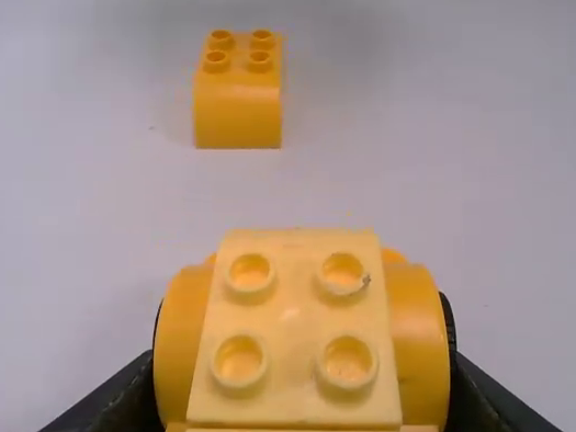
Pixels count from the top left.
### Does the spot at (371,331) sit beyond the 4 cm mark from the camera?
yes

### I want to know how far the spot at (512,362) is from the camera.
approx. 10.9 cm

### How far away from the viewer does the spot at (241,109) sit?
approx. 15.4 cm

### How far does the camera sit from the spot at (512,228)?
approx. 13.7 cm

### Estimate the distance between the camera and the spot at (22,353).
approx. 11.3 cm

### Determine whether the spot at (506,120) is positioned at a distance of less than 30 cm from the camera.
yes

